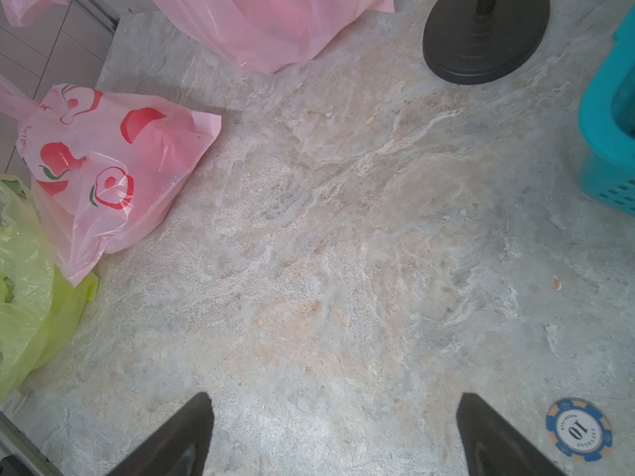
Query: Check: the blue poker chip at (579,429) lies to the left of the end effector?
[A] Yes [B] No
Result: [B] No
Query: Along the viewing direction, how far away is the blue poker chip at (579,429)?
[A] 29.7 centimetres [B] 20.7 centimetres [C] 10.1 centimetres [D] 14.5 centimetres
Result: [B] 20.7 centimetres
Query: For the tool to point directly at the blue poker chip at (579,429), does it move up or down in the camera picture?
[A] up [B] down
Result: [B] down
